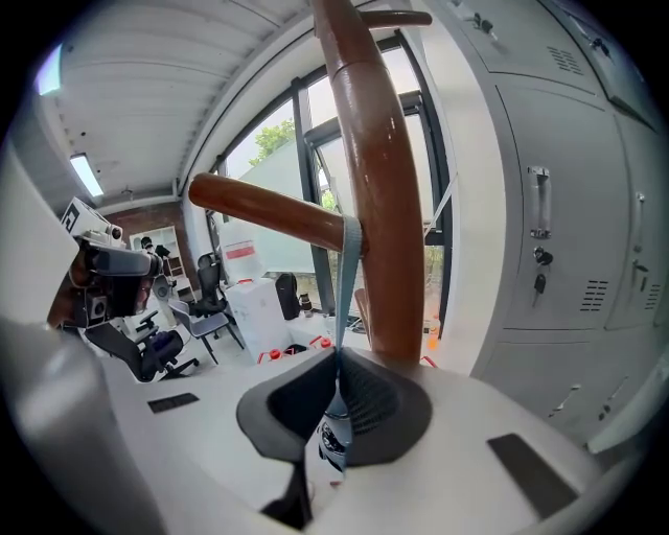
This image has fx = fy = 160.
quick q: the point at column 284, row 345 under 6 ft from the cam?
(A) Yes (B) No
(A) Yes
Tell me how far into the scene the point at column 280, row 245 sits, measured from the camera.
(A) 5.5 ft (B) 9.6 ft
(A) 5.5 ft
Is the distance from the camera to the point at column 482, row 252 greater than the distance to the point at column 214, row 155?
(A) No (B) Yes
(A) No
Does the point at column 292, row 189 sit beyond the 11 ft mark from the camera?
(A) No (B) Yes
(A) No
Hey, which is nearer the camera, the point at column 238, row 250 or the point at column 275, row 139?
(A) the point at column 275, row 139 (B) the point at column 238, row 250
(B) the point at column 238, row 250
